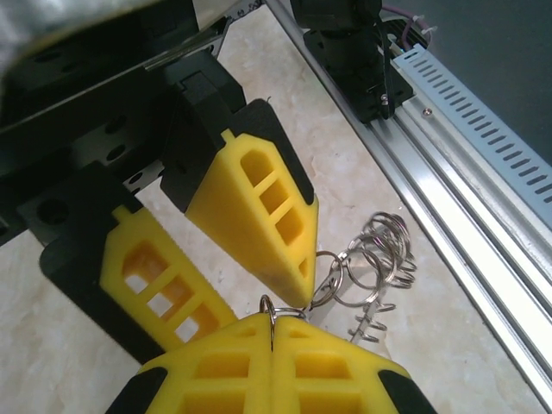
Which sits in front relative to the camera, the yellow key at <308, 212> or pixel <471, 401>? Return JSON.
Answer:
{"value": null}
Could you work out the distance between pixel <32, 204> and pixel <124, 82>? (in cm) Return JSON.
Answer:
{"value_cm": 3.8}
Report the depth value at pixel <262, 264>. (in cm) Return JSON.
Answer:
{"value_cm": 12.3}
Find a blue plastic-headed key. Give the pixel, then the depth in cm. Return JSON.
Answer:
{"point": null, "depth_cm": null}
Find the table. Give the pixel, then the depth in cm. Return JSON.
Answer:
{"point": [259, 78], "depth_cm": 51.1}
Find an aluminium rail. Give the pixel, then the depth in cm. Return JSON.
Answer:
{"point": [466, 198], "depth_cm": 33.2}
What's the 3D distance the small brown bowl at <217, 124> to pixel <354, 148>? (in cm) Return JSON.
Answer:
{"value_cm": null}
